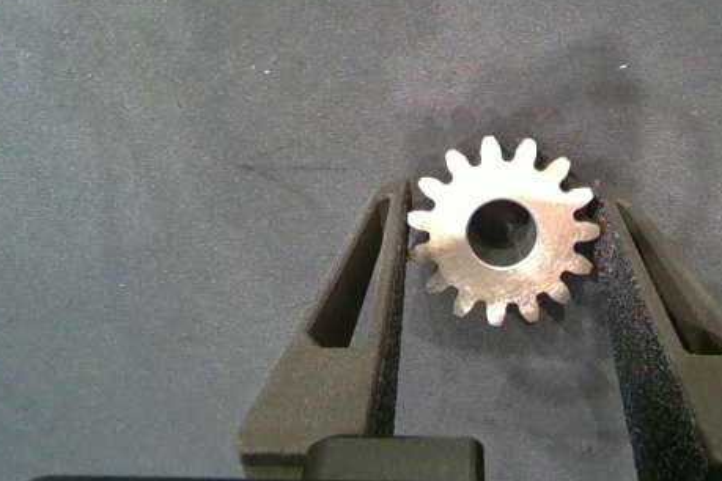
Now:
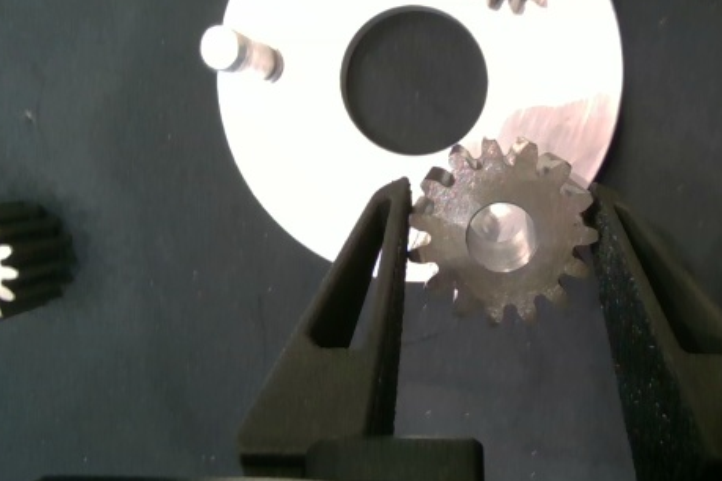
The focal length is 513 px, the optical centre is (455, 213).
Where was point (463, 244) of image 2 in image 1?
moved
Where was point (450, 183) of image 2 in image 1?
moved
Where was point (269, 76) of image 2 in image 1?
out of view
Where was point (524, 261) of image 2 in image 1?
moved
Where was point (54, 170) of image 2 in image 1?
out of view
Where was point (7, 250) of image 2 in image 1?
out of view
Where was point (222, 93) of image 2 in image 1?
out of view
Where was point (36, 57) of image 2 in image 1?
out of view
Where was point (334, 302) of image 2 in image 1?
on the gripper
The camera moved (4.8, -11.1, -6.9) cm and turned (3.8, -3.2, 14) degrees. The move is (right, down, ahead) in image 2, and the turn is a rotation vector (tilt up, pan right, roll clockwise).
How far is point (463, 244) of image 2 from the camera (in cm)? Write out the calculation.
Match in image 1: it moved, so can't triangulate
Depth by eye ≈ 10.9 cm
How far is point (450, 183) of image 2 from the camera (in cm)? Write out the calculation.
Match in image 1: it moved, so can't triangulate
Depth by eye ≈ 10.8 cm
